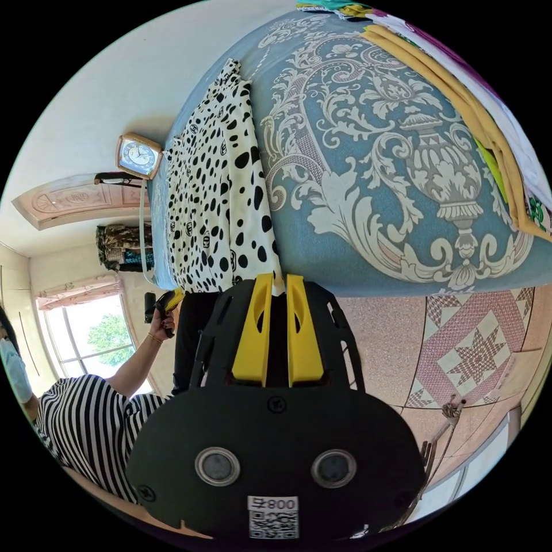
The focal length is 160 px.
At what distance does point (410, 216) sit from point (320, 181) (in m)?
0.094

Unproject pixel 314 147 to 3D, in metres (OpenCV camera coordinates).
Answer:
(0.043, -0.148, 0.141)

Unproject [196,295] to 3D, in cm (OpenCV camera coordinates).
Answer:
(-22.8, 4.2, 43.0)

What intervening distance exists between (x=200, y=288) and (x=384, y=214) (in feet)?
1.350

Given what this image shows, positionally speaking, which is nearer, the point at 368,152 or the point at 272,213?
the point at 368,152

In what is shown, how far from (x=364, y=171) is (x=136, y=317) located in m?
3.662

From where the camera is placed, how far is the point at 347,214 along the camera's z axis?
13.3 centimetres

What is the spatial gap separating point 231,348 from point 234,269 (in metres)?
0.189

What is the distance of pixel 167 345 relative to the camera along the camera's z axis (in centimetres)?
276.6

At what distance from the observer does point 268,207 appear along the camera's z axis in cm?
19.0

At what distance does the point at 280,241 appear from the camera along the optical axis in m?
0.192

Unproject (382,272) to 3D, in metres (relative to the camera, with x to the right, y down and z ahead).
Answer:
(0.096, -0.007, 0.127)

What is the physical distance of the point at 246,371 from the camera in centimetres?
6.0

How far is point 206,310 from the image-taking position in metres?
0.417

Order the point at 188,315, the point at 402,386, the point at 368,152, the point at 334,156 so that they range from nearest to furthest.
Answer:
the point at 368,152, the point at 334,156, the point at 188,315, the point at 402,386

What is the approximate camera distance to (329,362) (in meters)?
0.063

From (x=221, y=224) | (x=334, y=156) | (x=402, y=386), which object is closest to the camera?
(x=334, y=156)

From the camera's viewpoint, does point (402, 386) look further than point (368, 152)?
Yes

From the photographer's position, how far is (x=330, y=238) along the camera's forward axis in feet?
0.490

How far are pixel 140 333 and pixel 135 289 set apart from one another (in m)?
0.882

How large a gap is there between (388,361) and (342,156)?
2.598 ft

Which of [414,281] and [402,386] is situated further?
[402,386]

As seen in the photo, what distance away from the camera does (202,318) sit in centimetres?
41.5
